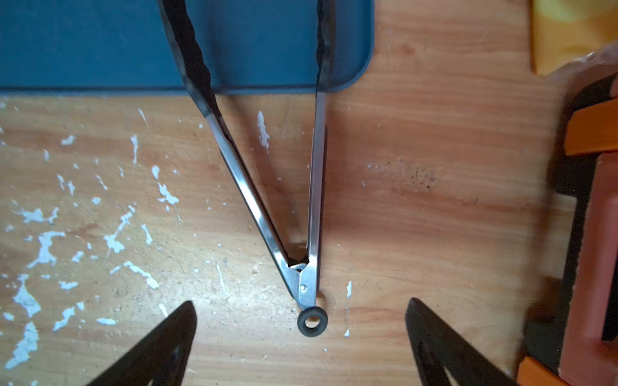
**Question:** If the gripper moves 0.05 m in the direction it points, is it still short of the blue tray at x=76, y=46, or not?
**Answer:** Yes

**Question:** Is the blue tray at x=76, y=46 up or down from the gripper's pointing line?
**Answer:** You'd move up.

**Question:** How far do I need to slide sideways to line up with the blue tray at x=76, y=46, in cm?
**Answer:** Roughly 17.8 cm to the left.

